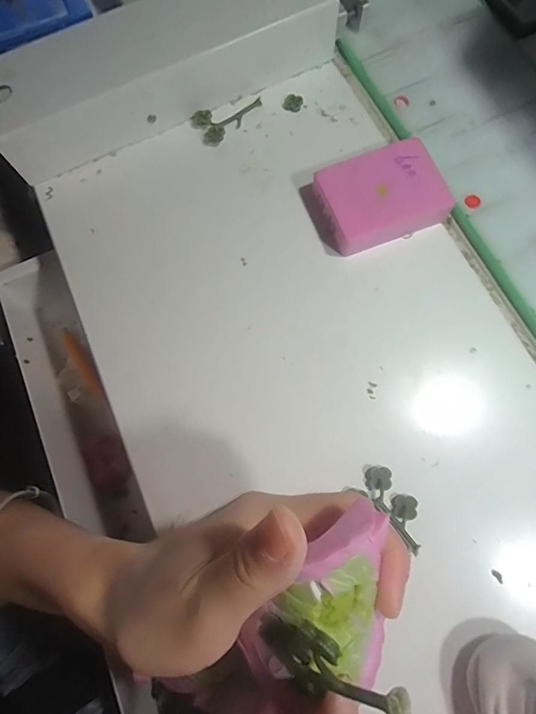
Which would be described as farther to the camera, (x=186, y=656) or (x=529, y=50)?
(x=529, y=50)

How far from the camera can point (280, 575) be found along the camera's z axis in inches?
4.58

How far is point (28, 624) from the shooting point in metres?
0.301

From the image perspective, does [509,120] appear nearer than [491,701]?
No

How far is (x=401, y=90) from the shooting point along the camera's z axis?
0.984 feet

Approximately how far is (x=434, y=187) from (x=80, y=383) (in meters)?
0.322

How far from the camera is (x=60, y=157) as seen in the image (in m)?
0.290

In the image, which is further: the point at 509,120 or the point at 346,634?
the point at 509,120

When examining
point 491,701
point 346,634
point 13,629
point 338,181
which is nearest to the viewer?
point 346,634

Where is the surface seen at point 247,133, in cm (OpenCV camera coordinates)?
(-1.6, -16.8, 30.5)

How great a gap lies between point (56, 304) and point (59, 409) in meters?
0.101

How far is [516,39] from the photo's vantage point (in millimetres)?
314

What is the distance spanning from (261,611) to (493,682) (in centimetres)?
14.5

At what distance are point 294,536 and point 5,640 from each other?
306 millimetres

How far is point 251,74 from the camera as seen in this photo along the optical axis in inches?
11.83

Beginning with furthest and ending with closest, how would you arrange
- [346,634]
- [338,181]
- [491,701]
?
1. [338,181]
2. [491,701]
3. [346,634]

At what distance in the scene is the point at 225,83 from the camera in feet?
0.976

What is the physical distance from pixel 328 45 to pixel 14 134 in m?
0.231

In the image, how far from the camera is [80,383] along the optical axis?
0.363m

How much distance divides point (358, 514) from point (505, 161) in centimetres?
27.3

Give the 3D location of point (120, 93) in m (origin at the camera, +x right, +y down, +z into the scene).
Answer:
(-0.097, -0.174, 0.267)

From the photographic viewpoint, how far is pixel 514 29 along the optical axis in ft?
1.040

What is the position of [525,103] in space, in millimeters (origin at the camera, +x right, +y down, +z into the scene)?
(185, -182, 291)
